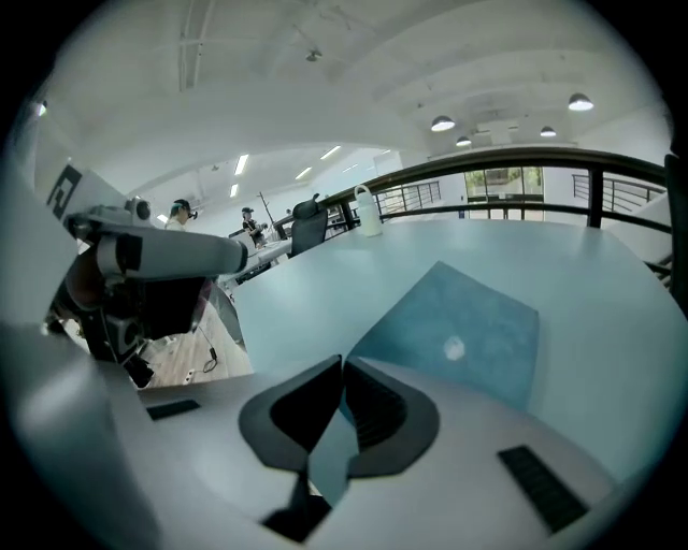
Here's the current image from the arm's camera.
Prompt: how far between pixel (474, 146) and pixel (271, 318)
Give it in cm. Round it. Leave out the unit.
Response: 735

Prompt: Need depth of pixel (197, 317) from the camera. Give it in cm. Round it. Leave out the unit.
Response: 12

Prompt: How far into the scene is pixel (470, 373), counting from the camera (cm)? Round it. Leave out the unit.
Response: 11

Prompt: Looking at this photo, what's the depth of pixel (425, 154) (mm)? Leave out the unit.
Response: 4564

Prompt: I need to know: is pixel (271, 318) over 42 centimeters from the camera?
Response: No

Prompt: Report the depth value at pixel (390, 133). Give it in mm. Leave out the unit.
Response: 3375

